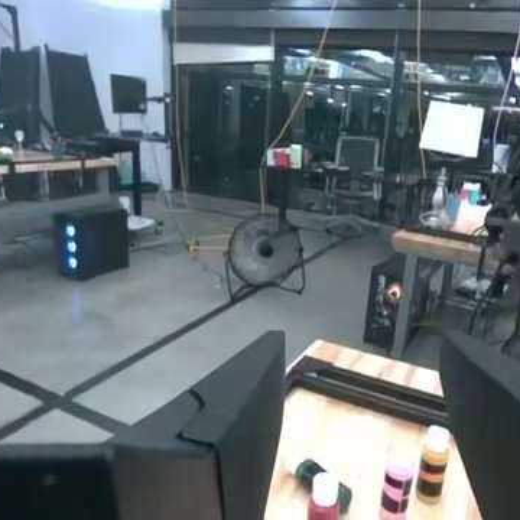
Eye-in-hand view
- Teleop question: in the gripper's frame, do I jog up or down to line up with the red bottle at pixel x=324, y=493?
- It's down in the gripper's frame.
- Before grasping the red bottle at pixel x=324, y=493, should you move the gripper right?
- No
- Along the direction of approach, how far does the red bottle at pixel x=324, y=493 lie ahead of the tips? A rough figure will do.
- The red bottle at pixel x=324, y=493 is 11 inches ahead.
